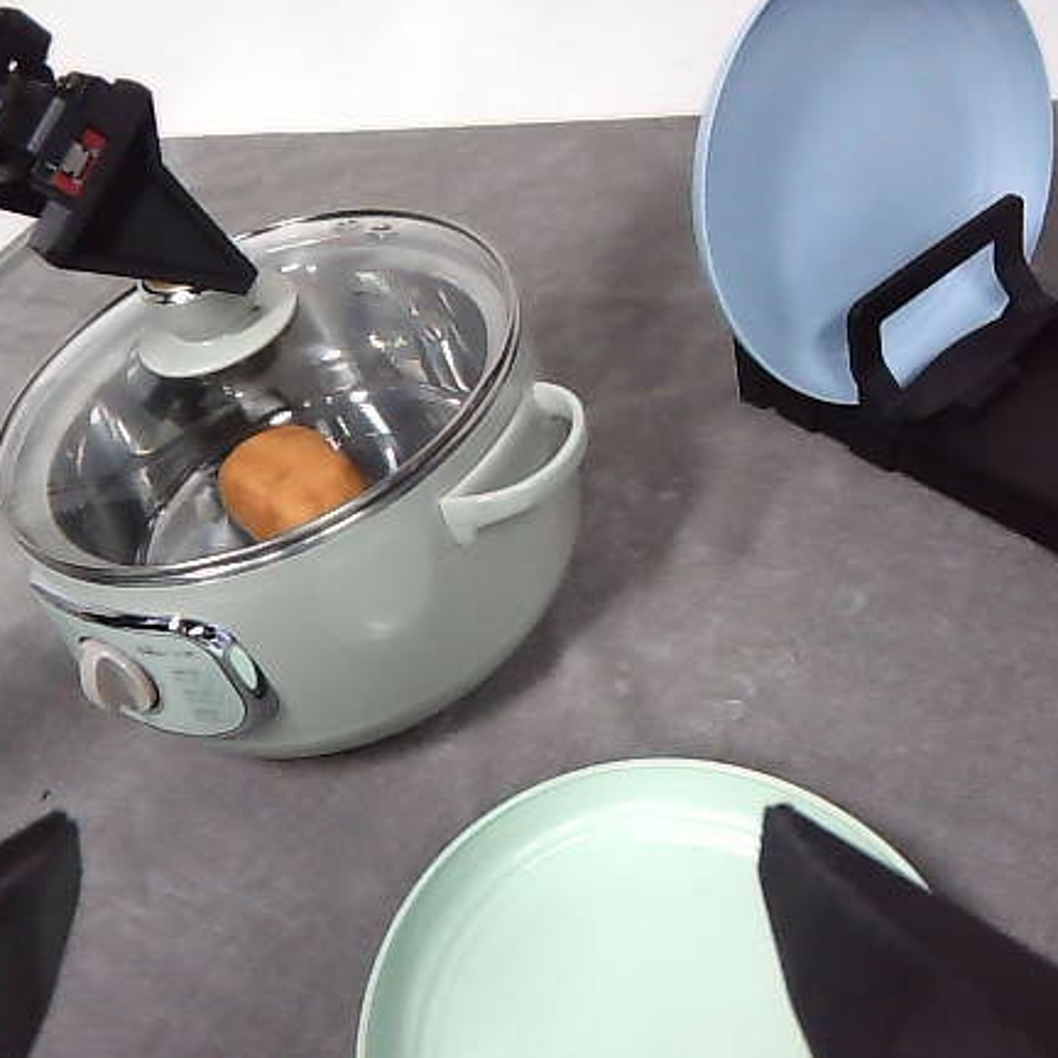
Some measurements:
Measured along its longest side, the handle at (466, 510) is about 72 millimetres.
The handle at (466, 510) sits 409 millimetres from the camera.
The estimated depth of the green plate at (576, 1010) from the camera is 383 millimetres.
